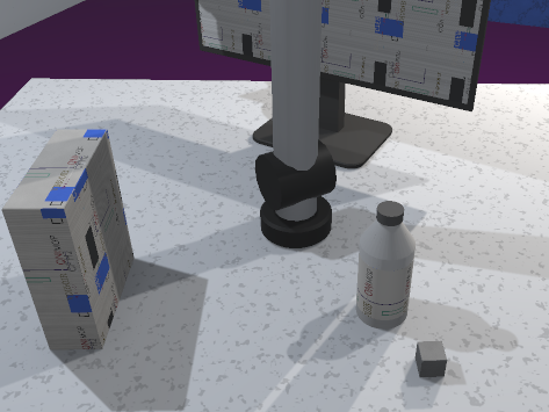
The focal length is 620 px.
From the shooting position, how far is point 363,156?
1042mm

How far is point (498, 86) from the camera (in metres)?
1.276

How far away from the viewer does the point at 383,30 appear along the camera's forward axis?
948 millimetres

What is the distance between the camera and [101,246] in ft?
2.383

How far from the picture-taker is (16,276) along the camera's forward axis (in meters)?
0.841

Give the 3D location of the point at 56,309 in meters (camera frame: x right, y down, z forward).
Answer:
(-0.236, 0.112, 0.696)

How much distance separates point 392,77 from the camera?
0.982 metres

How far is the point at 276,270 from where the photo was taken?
829 mm

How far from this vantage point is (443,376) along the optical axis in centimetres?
67.5

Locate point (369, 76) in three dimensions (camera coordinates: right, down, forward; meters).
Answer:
(0.158, -0.215, 1.004)

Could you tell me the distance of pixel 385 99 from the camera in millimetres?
1240

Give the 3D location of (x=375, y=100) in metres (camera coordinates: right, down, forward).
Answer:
(0.206, -0.215, 1.237)
